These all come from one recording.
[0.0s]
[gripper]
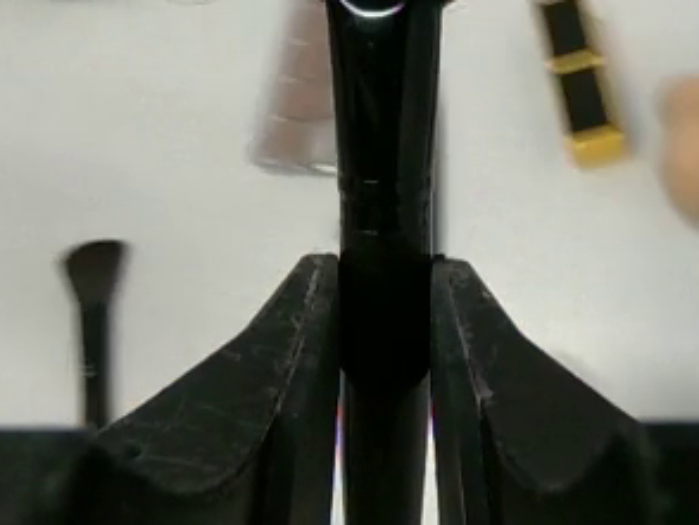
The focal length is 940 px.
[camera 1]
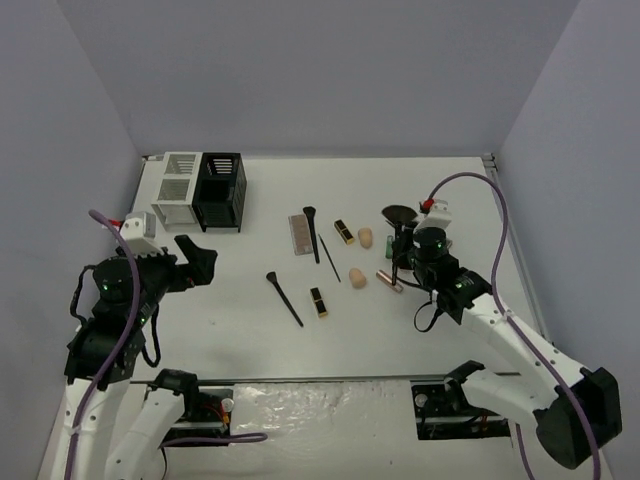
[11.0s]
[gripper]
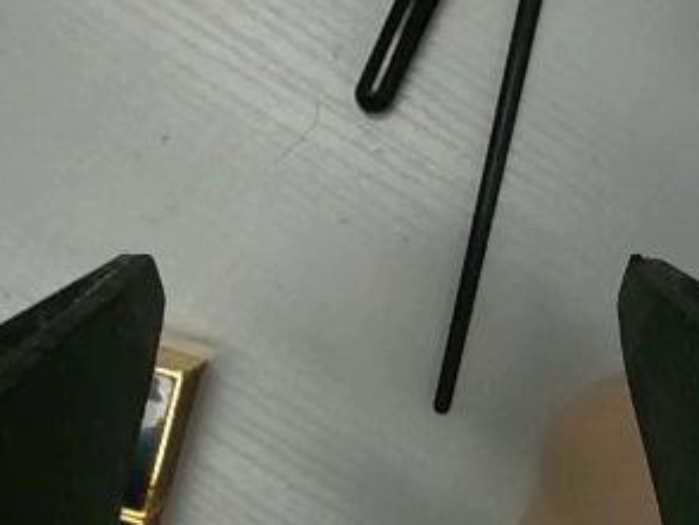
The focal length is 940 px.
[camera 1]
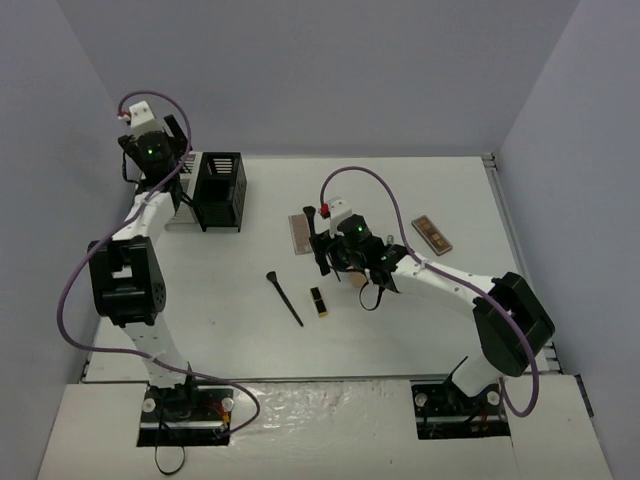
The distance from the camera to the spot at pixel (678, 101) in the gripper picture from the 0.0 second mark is 34.6 centimetres.
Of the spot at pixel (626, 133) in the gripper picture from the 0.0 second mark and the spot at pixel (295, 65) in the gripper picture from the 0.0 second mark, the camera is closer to the spot at pixel (626, 133) in the gripper picture from the 0.0 second mark.
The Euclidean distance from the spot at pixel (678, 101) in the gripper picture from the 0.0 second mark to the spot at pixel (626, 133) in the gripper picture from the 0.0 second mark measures 3.7 centimetres.
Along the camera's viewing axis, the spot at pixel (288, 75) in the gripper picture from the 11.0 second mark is 25.0 centimetres out.
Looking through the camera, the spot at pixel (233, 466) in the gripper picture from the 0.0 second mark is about 7.0 centimetres away.
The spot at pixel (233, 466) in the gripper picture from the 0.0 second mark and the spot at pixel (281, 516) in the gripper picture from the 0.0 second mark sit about 0.8 centimetres from each other.
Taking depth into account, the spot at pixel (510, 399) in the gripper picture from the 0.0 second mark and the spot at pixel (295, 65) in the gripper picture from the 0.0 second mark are 37.1 centimetres apart.
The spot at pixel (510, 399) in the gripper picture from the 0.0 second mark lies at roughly 8.8 centimetres from the camera.
